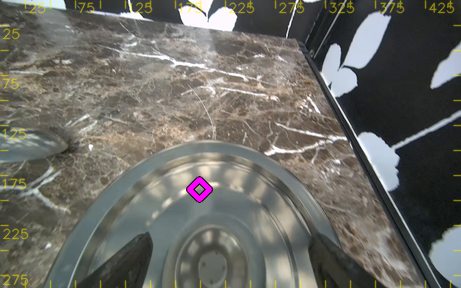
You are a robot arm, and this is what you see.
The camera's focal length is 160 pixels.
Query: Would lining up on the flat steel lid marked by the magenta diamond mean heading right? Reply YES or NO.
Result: NO
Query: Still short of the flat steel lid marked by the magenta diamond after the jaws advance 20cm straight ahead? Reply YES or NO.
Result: NO
